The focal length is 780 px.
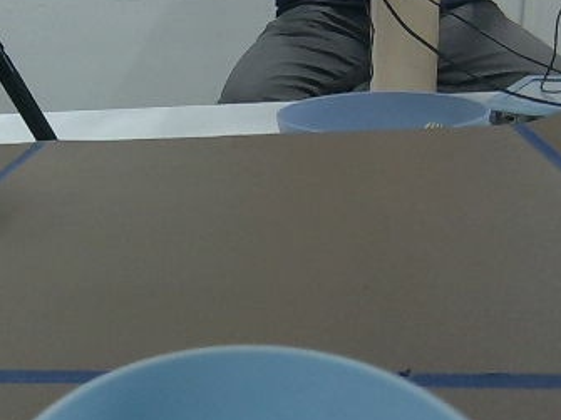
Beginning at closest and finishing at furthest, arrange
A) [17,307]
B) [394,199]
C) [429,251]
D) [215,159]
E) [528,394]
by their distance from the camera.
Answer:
[528,394]
[17,307]
[429,251]
[394,199]
[215,159]

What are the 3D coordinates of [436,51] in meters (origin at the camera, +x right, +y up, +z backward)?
(0.213, 0.220, -1.126)

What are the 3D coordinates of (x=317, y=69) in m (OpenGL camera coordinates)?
(0.065, 0.255, -1.446)

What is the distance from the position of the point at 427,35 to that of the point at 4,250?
930 mm

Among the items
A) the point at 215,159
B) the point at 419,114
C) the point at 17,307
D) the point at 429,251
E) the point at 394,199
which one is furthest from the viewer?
the point at 419,114

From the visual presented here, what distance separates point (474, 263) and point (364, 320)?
0.275ft

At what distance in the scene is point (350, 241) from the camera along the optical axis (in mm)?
423

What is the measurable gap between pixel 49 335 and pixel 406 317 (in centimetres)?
15.3

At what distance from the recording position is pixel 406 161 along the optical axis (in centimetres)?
57.0

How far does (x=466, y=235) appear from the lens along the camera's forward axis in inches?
16.90

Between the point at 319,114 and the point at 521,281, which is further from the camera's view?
the point at 319,114

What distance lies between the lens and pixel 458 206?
0.475 m

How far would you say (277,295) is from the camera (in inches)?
14.21

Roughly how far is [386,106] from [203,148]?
0.281m

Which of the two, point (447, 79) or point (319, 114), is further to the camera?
point (447, 79)

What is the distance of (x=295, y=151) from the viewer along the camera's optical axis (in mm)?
609

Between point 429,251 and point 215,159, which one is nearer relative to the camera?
point 429,251

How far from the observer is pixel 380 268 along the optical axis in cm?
38.8

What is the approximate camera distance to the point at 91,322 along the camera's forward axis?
0.338 m

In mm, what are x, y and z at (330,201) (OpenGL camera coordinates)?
(31, 5, -490)

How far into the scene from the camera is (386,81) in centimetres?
124.7

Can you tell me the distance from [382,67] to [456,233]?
845mm

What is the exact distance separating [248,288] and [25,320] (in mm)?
105
